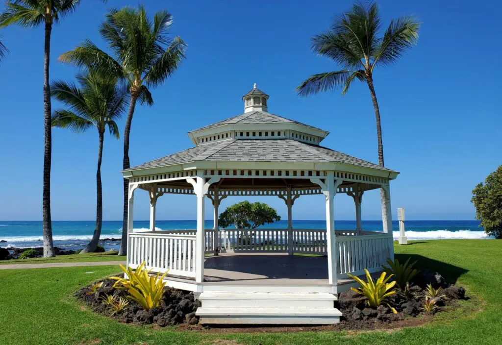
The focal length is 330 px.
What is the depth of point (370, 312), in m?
6.992
